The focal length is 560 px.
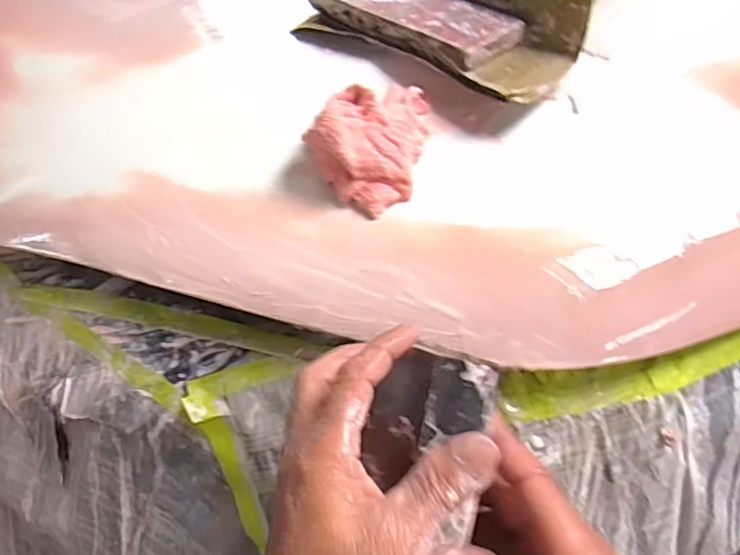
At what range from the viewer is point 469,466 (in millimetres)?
246

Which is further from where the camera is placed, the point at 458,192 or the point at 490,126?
the point at 490,126

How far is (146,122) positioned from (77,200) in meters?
0.083

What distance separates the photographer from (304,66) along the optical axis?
48.0 centimetres

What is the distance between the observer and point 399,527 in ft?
0.774

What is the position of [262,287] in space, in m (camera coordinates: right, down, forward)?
(-0.074, 0.007, 0.380)

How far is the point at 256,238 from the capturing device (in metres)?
0.395

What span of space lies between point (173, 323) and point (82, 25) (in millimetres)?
327

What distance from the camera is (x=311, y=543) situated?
0.765 ft

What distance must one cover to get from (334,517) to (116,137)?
34.7 cm

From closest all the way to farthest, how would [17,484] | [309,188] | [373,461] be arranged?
[373,461]
[309,188]
[17,484]

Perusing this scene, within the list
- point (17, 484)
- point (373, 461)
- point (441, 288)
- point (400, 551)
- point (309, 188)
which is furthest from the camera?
point (17, 484)

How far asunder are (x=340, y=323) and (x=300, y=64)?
0.251 m

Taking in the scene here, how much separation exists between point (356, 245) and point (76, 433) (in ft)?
0.952

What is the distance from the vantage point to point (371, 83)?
0.458 metres

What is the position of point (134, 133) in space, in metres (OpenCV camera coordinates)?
(-0.189, -0.116, 0.441)

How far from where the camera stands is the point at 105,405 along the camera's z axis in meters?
0.435

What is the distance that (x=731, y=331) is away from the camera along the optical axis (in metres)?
0.392

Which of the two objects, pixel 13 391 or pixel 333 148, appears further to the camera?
pixel 13 391

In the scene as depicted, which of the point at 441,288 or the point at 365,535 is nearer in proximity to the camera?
the point at 365,535

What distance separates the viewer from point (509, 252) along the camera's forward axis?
368mm

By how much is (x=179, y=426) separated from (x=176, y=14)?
390 mm

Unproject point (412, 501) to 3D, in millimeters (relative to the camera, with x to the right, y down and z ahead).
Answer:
(18, 96, 244)
